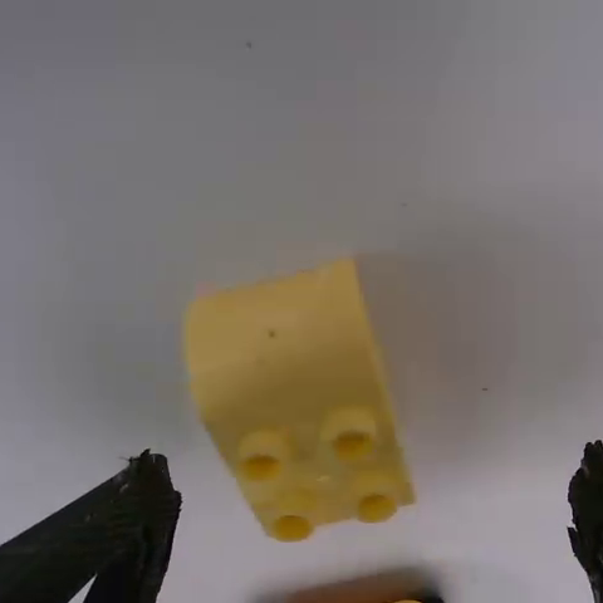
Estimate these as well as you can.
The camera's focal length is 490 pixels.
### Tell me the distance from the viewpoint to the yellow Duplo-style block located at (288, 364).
From the lens, the yellow Duplo-style block located at (288, 364) is about 82 millimeters away.

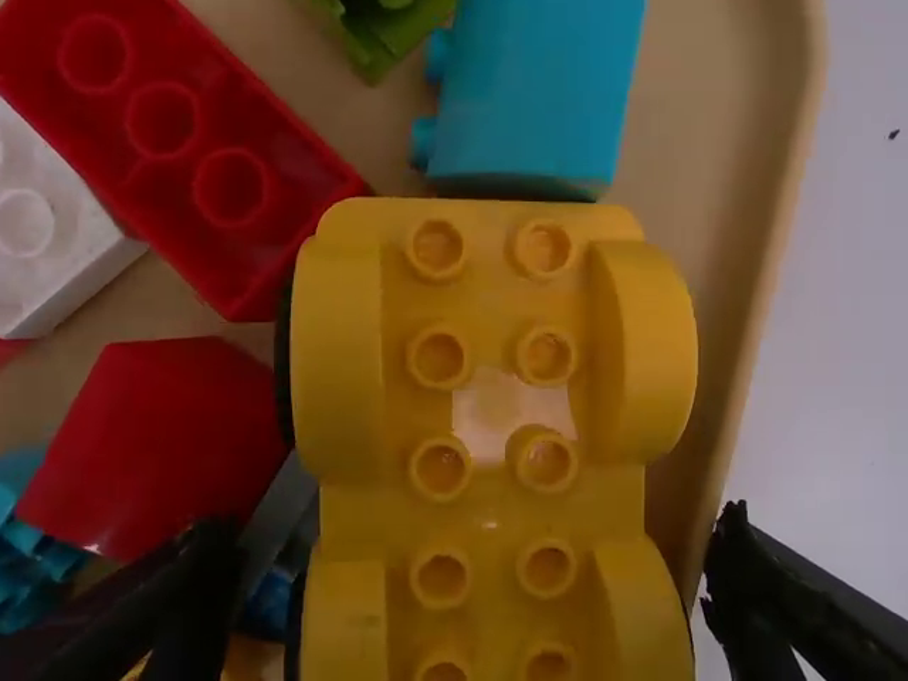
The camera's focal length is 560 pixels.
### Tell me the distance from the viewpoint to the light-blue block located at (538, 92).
From the lens, the light-blue block located at (538, 92) is about 80 millimeters away.

